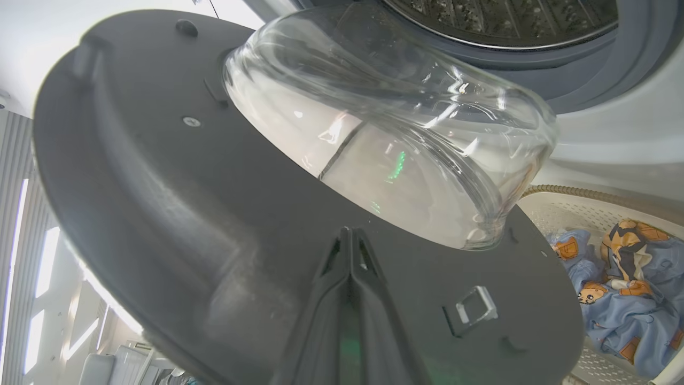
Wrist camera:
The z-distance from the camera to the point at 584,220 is 431 millimeters.
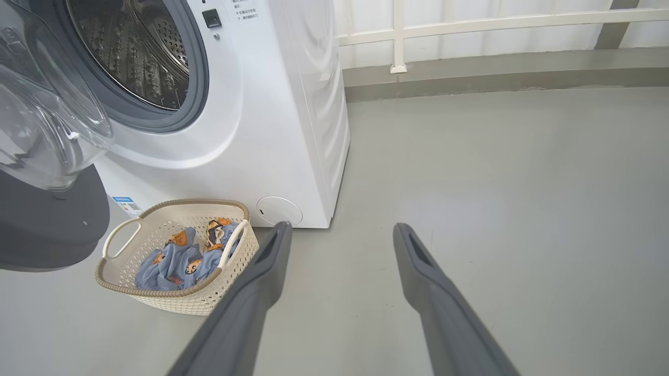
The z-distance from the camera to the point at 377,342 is 421 millimeters.
